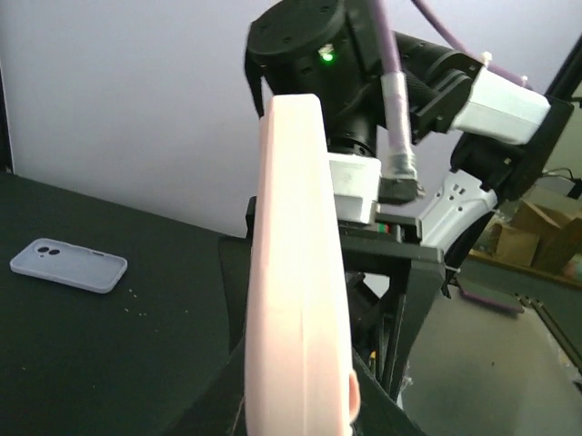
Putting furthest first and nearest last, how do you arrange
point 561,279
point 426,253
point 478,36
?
point 561,279, point 478,36, point 426,253

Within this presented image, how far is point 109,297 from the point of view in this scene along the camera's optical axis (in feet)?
1.75

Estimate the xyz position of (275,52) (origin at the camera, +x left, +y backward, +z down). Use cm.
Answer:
(0.9, -19.0, -9.0)

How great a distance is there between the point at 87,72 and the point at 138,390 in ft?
1.91

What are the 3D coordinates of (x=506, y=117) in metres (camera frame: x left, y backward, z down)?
(-0.216, -0.355, -0.103)

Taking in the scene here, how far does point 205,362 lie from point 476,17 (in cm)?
68.3

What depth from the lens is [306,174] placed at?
3.22 inches

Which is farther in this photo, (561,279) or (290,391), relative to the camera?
(561,279)

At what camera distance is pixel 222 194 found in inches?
30.95

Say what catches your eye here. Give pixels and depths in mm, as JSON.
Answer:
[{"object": "pink case", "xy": [293, 273], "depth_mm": 65}]

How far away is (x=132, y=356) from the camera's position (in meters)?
0.47

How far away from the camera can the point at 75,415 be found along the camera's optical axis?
1.277 feet

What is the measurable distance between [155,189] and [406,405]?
64.1 centimetres

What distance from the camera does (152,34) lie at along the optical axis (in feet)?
2.08

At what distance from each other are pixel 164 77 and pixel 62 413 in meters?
0.56

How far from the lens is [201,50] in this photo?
643 millimetres

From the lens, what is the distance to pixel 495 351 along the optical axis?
666 millimetres

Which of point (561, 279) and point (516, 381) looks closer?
point (516, 381)
